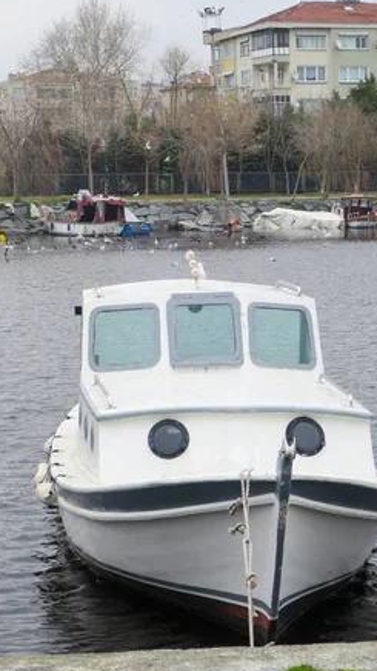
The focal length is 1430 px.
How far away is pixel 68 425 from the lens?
63.9 feet

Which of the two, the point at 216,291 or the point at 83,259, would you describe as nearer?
the point at 216,291

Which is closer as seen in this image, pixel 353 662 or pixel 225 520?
pixel 353 662

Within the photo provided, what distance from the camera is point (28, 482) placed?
21965 mm

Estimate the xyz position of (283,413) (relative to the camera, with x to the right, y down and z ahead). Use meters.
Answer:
(0.93, 0.76, 13.97)

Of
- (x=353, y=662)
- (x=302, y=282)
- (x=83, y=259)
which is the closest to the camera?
(x=353, y=662)

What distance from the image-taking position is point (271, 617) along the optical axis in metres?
13.2

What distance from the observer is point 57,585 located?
54.8 ft

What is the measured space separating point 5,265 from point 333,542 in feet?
195

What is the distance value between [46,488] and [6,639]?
8.55ft

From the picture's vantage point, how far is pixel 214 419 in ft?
45.9

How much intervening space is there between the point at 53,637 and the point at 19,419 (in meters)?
12.6

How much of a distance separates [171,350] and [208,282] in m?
1.38

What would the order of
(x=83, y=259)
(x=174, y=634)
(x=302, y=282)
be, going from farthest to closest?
(x=83, y=259)
(x=302, y=282)
(x=174, y=634)

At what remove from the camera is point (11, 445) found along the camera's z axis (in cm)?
2486

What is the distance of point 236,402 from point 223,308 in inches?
74.5

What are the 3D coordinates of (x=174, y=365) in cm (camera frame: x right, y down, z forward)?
(-15, 32, 1552)

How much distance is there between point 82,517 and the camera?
50.8 ft

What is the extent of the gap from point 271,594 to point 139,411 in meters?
2.30

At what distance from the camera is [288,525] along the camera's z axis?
13.2 meters

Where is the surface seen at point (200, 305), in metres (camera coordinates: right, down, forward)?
(0.14, -0.33, 15.86)

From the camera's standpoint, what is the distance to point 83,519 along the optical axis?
15469 millimetres

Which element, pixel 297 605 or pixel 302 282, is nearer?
pixel 297 605
